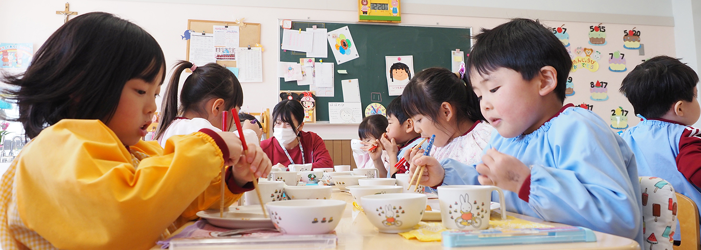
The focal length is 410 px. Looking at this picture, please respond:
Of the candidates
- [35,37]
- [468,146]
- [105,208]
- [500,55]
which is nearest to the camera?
[105,208]

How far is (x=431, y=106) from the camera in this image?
1.84m

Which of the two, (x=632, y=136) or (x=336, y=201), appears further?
(x=632, y=136)

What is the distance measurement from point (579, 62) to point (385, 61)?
6.56 feet

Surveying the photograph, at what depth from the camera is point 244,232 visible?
0.62 metres

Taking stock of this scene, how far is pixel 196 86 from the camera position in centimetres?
188

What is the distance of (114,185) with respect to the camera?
57cm

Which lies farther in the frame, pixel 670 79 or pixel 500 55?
pixel 670 79

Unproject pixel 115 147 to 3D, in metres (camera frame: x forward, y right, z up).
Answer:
(0.65, -0.37, -0.03)

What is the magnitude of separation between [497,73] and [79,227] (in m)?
0.93

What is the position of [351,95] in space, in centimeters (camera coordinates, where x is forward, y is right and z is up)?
(381, 1, 27)

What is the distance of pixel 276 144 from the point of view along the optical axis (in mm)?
3203

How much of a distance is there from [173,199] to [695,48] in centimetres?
519

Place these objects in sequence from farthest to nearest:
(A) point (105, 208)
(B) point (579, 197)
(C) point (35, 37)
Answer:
(C) point (35, 37), (B) point (579, 197), (A) point (105, 208)

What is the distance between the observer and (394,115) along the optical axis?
275cm

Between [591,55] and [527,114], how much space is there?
3805 mm

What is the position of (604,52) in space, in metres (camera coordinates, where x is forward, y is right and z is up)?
(4.19, 2.57, 0.74)

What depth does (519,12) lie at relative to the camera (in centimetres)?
409

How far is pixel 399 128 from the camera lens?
2691 mm

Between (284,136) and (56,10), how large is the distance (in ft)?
7.31

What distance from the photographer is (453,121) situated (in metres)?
1.88

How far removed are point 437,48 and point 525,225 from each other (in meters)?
3.44
